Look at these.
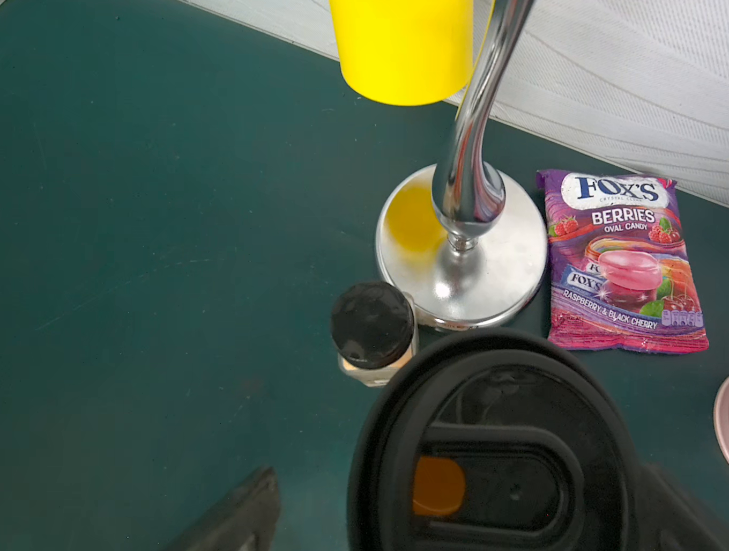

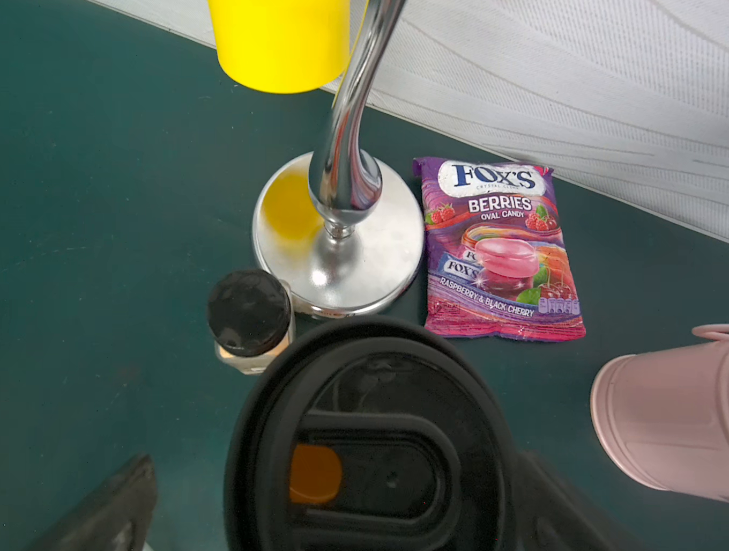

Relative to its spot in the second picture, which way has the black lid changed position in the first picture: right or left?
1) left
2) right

2) right

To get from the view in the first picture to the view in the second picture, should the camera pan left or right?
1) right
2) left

1) right

